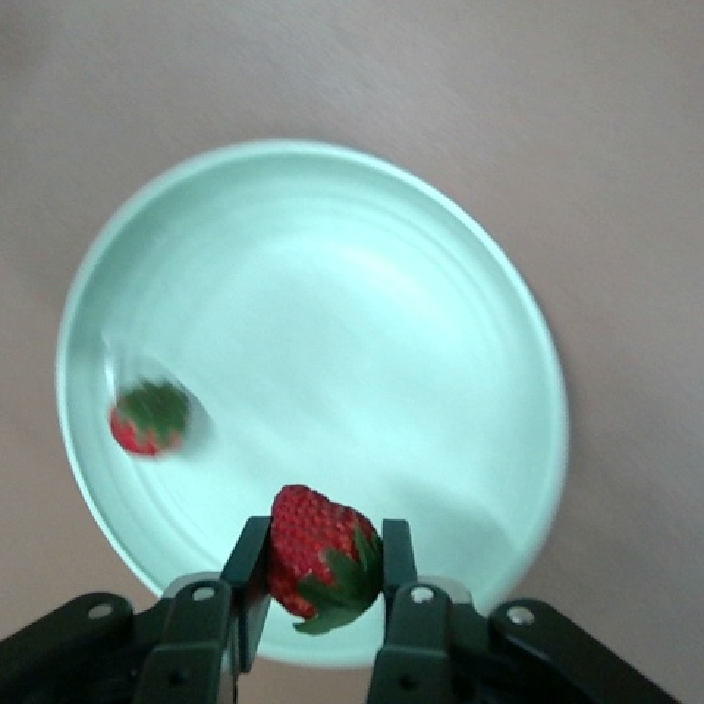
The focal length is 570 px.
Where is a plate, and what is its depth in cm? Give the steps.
Position in the image: (360, 345)
Edges: (58, 358), (562, 383)
Size in the image = sqrt((562 - 58)^2 + (383 - 358)^2) = 505 px
Physical size ≈ 19.4 cm
Depth = focal length * physical size / size in the image = 570 * 19.4 / 505 = 21.9 cm
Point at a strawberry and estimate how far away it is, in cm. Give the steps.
Position in the image: (326, 550)
Edges: (325, 497), (325, 631)
Size in the image = 631 - 497 = 134 px
Physical size ≈ 3.3 cm
Depth = focal length * physical size / size in the image = 570 * 3.3 / 134 = 14.0 cm
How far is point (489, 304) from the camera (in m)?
0.200
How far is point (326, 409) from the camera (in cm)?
23.2
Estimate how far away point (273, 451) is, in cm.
24.1
